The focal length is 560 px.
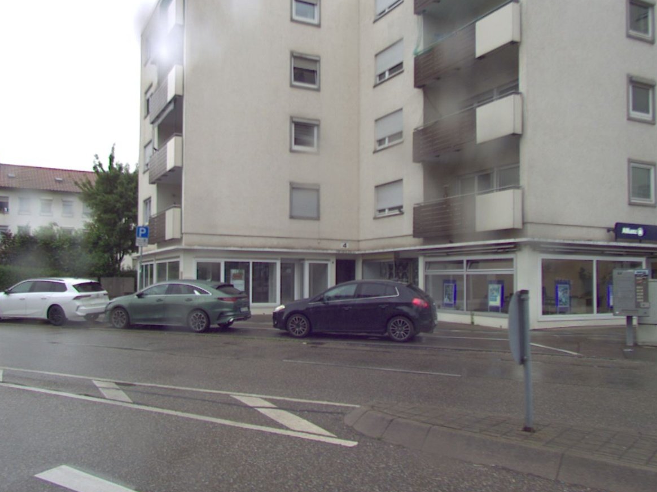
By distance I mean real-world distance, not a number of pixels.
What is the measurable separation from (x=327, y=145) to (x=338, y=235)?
152 inches

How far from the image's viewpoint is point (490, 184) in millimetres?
21460

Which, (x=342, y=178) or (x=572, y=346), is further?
(x=342, y=178)

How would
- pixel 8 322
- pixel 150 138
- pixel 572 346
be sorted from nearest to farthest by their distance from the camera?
pixel 572 346, pixel 8 322, pixel 150 138

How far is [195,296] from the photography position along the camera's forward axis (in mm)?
15314

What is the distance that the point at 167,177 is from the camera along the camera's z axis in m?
24.7

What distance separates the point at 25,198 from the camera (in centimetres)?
4938

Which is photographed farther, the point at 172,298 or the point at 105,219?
the point at 105,219

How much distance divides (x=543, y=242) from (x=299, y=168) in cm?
1036

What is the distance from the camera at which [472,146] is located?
65.9 feet

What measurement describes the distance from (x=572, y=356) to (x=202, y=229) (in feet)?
47.5

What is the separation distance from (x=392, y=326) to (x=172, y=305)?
6.15 metres

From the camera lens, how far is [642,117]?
797 inches

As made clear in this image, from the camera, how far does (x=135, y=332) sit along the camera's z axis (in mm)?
13803

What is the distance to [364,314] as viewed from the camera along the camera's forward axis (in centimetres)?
1390

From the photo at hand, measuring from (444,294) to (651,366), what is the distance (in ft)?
30.1

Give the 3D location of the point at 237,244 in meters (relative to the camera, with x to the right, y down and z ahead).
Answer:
(-3.63, -0.07, 22.14)

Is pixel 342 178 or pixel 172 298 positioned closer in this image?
pixel 172 298

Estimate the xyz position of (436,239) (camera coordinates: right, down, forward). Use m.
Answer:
(3.86, -0.24, 21.03)

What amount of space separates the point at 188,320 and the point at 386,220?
35.0 ft

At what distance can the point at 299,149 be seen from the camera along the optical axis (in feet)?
78.6

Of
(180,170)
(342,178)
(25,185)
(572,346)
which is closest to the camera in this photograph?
(572,346)

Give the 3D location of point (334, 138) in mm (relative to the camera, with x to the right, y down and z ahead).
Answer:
(206, -4576, 24902)
